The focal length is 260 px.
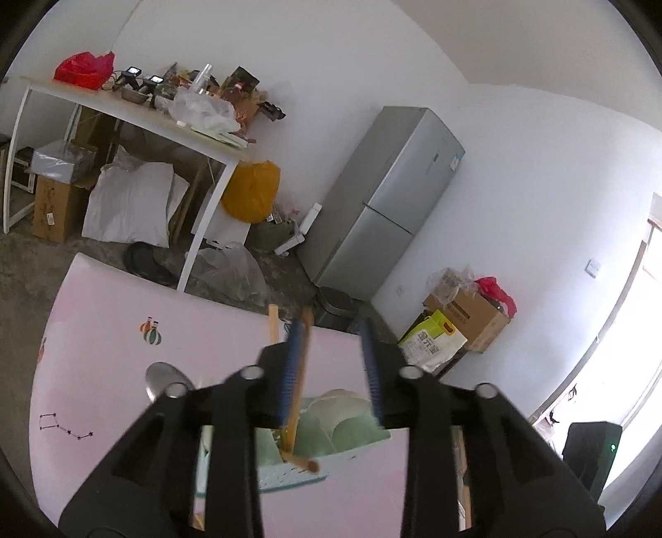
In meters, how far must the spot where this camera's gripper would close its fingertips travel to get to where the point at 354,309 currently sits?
1.479

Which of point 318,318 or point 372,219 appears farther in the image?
point 372,219

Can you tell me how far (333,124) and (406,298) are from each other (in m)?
1.597

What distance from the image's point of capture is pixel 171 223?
1.264m

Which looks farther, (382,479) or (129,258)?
(129,258)

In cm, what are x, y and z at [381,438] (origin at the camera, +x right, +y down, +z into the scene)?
(5.0, 17.9, 21.4)

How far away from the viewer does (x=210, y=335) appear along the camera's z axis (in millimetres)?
392

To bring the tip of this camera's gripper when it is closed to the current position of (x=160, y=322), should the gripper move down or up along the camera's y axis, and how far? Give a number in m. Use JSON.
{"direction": "down", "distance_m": 0.061}

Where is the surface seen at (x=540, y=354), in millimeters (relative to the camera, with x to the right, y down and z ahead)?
(1281, 560, 1101)

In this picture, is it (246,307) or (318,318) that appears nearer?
(246,307)

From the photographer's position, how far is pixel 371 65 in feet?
5.680

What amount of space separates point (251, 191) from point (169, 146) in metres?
0.696

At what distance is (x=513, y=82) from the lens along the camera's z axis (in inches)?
61.30

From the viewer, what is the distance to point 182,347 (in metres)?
0.331

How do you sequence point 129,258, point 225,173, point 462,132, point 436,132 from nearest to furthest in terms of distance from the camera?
point 225,173 → point 129,258 → point 436,132 → point 462,132

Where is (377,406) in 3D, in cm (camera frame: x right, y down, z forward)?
(1.3, 4.3, 6.8)

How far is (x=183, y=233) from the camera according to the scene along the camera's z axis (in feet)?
4.863

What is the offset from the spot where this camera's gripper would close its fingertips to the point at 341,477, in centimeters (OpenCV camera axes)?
(1.4, 27.7, 14.4)

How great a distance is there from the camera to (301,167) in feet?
6.659

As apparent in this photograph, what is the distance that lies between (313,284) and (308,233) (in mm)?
494

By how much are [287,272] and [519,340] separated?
69.10 inches

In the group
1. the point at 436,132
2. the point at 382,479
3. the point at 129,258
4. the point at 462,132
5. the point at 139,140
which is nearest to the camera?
the point at 382,479

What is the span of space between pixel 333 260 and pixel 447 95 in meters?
2.168

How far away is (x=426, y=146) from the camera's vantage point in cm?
167.3

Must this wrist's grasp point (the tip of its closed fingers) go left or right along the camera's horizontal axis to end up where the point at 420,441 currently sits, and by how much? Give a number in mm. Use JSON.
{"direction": "right", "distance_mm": 22}

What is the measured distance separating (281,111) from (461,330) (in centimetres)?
190.3

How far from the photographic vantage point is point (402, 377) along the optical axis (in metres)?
0.073
